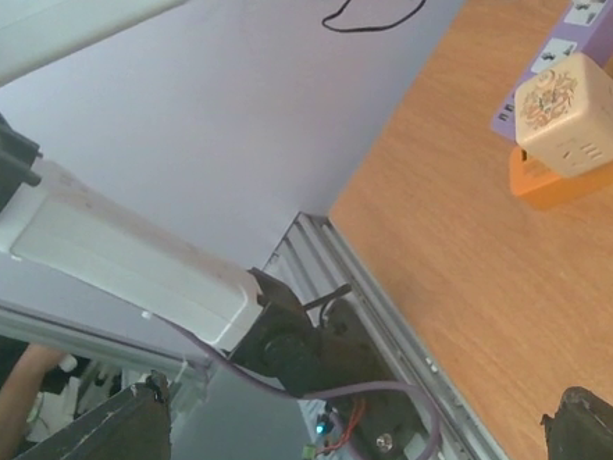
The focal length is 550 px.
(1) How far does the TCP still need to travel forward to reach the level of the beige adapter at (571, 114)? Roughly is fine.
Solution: 27 centimeters.
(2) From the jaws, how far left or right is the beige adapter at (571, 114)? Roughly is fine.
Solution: Right: 13 centimeters.
